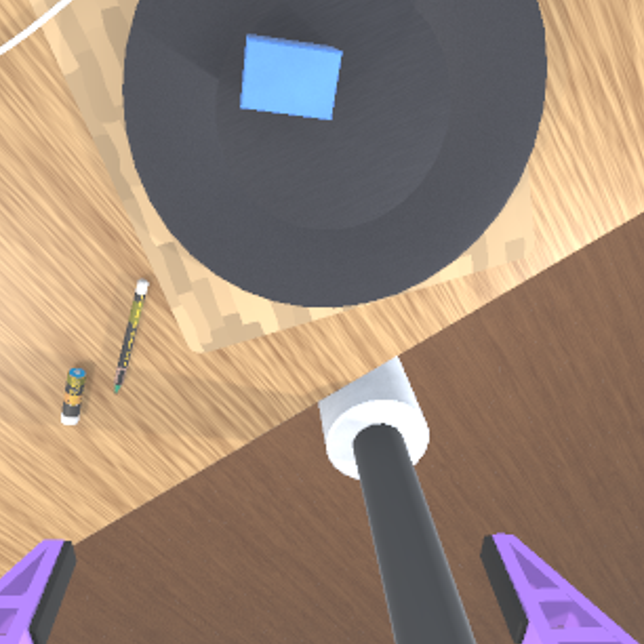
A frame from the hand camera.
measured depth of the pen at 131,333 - 444 mm
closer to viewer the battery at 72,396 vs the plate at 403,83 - the plate
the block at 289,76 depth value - 326 mm
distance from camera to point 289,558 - 1659 mm
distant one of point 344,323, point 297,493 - point 297,493
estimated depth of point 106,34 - 357 mm
